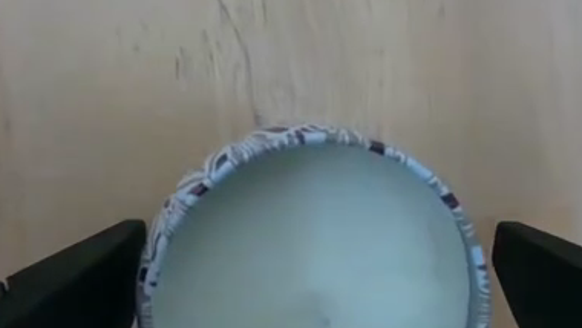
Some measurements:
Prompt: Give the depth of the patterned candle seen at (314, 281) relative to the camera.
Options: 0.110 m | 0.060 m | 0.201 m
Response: 0.110 m

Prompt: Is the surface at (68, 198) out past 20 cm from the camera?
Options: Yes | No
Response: No

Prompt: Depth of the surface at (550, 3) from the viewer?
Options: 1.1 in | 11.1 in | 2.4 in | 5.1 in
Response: 5.1 in

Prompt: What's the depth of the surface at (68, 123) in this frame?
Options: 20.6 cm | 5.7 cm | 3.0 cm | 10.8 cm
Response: 10.8 cm

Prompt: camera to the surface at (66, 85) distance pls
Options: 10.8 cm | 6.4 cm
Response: 10.8 cm

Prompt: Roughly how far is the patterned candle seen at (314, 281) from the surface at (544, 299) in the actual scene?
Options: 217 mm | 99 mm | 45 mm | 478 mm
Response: 45 mm

